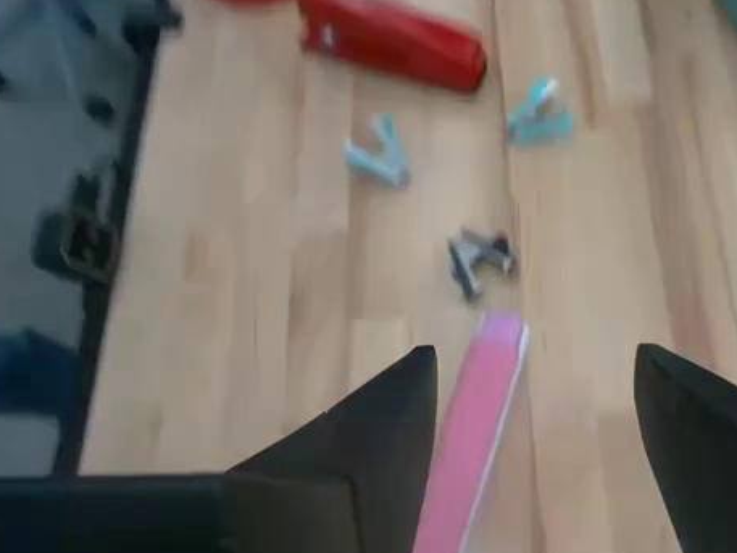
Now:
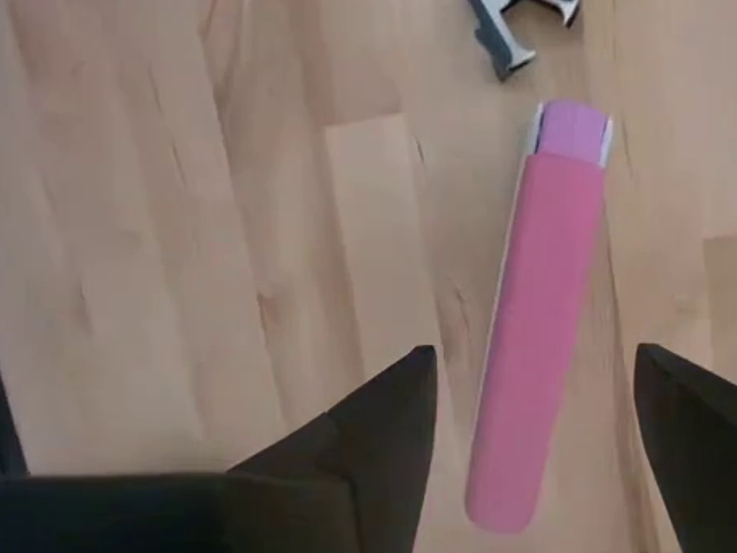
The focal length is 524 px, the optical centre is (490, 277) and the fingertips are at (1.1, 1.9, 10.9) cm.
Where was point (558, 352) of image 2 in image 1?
[477, 468]
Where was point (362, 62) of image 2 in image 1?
[384, 284]
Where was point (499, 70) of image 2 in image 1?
[467, 298]
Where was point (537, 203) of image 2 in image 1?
[474, 366]
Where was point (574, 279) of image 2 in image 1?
[492, 418]
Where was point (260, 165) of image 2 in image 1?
[306, 338]
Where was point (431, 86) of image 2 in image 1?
[424, 302]
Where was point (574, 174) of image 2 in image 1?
[499, 350]
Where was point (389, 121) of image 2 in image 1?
[395, 321]
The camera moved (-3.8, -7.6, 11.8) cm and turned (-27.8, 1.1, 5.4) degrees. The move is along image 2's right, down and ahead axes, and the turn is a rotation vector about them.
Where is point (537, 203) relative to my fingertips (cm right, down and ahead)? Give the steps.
Same point in image 1: (474, 366)
Lens distortion: small
Corrected for the turn = (474, 366) rotated by (27.8, -1.1, -5.4) degrees = (459, 107)
Parallax in y = 107 - 203 = -96 px
Pixels from centre = 107 - 277 = -170 px
Depth = (focal length × move down - pixels from centre × move ahead) / parallax = (524 × (-7.6) - (-170) × 11.8) / (-96) = (-3982.4 - (-2006)) / (-96) = -1976.4 / (-96) = 20.6 cm
Right of the camera = (x - centre x) × depth / focal length = (537 - 490) × 20.6 / 524 = 1.8 cm
Down from the camera = (y - centre y) × depth / focal length = (203 - 277) × 20.6 / 524 = -2.9 cm
From the fingertips = (right, down, depth) - fingertips = (1.8, -2.9, 20.6) - (1.1, 1.9, 10.9) = (0.7, -4.8, 9.7) cm
Between the fingers? no
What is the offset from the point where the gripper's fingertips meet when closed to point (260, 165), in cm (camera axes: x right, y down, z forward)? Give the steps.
Same point in image 1: (306, 338)
Lens distortion: small
Corrected for the turn = (306, 338) rotated by (27.8, -1.1, -5.4) degrees = (278, 94)
Parallax in y = 94 - 165 = -71 px
Pixels from centre = 94 - 277 = -183 px
Depth = (focal length × move down - pixels from centre × move ahead) / parallax = (524 × (-7.6) - (-183) × 11.8) / (-71) = (-3982.4 - (-2159.4)) / (-71) = -1823 / (-71) = 25.7 cm
Right of the camera = (x - centre x) × depth / focal length = (260 - 490) × 25.7 / 524 = -11.3 cm
Down from the camera = (y - centre y) × depth / focal length = (165 - 277) × 25.7 / 524 = -5.5 cm
From the fingertips = (right, down, depth) - fingertips = (-11.3, -5.5, 25.7) - (1.1, 1.9, 10.9) = (-12.4, -7.4, 14.8) cm
Between the fingers? no
